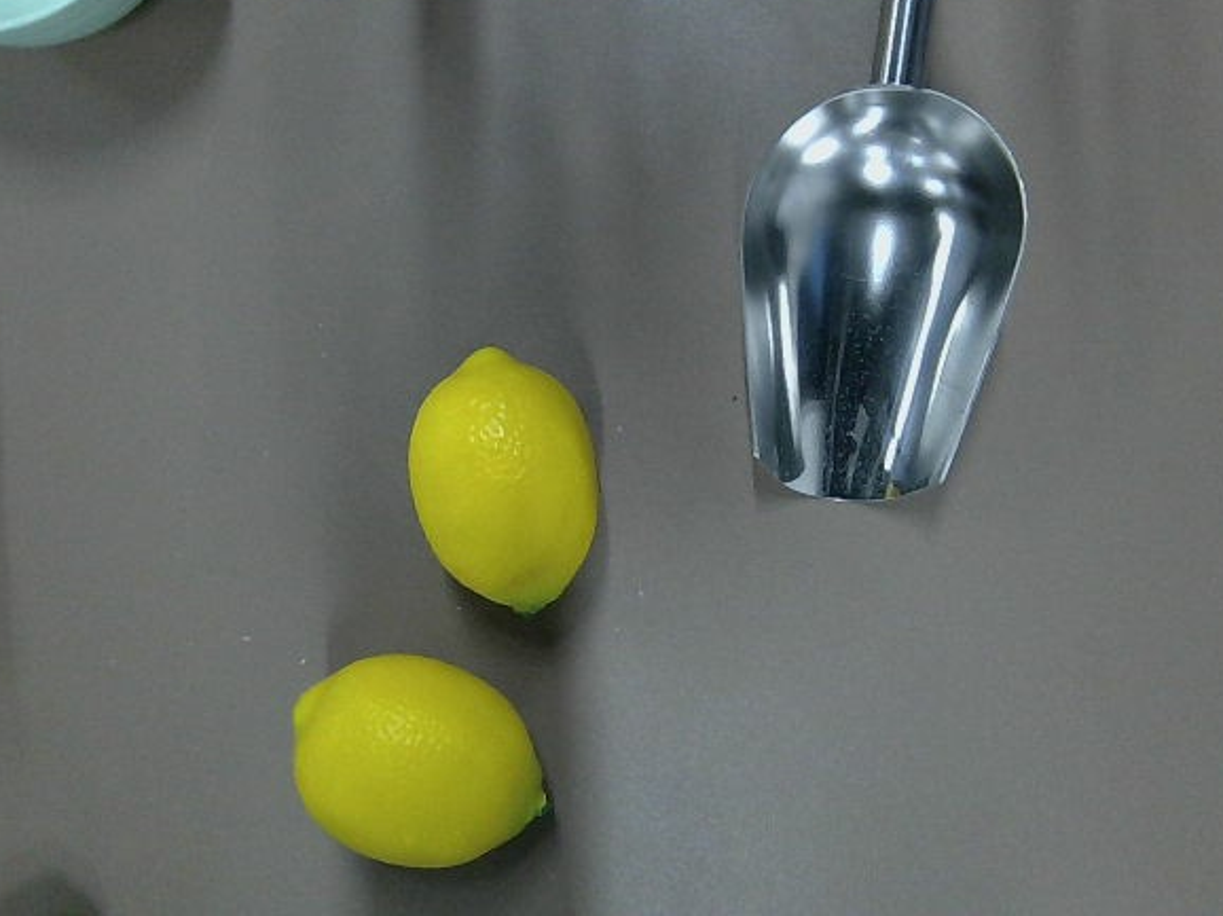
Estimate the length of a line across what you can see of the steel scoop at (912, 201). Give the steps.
Physical span: about 9.5 cm
Opposite edges: (750, 188), (1027, 211)
Span in the image = sqrt((1027 - 750)^2 + (211 - 188)^2) = 278 px
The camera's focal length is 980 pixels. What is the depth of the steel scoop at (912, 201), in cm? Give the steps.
Distance from the camera = focal length * physical span / span in the image = 980 * 9.5 / 278 = 33.5 cm
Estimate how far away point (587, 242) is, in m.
0.385
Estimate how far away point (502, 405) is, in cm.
32.9
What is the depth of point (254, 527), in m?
0.387
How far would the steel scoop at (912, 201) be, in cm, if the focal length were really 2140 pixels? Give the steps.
Distance from the camera = focal length * physical span / span in the image = 2140 * 9.5 / 278 = 73.1 cm
